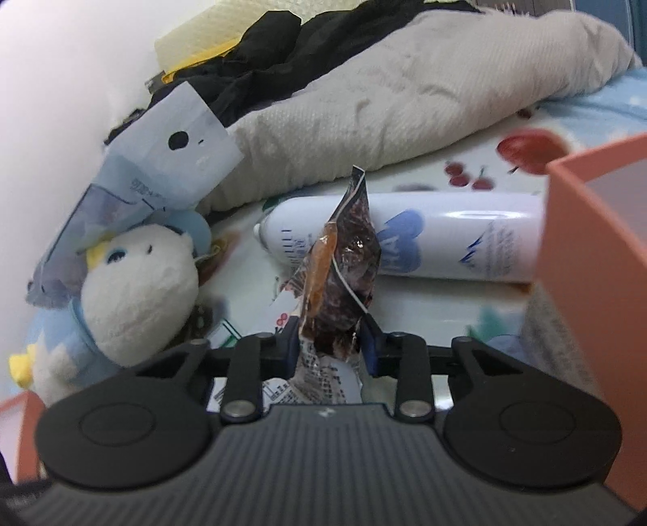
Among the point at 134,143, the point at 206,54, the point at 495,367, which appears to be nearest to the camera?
the point at 495,367

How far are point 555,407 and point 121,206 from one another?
289 mm

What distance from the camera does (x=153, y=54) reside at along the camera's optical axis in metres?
1.283

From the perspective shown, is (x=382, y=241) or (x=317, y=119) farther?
(x=317, y=119)

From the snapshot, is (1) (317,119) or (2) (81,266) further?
(1) (317,119)

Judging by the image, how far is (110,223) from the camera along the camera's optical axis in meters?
0.210

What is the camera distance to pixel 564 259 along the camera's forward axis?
8.9cm

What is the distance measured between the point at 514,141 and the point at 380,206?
216mm

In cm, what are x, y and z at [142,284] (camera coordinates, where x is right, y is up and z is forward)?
(-14.2, -2.6, 19.7)

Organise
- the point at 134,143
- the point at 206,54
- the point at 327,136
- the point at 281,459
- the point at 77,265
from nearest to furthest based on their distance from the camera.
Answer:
the point at 281,459
the point at 134,143
the point at 77,265
the point at 327,136
the point at 206,54

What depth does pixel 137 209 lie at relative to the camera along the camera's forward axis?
0.738 ft

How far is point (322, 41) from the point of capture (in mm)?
444

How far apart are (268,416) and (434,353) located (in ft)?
0.185

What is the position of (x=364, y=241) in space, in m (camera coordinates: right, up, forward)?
(0.017, 0.004, 0.137)

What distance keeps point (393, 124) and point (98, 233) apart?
1.014ft

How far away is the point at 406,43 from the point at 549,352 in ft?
1.554

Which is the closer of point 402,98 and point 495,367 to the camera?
point 495,367

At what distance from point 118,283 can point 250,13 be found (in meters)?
1.596

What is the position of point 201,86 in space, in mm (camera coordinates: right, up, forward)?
(-223, 288, 437)

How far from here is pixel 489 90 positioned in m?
0.266

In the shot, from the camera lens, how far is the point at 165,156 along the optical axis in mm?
216

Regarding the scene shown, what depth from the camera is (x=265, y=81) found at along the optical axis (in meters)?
0.401

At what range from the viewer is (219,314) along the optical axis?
0.255m
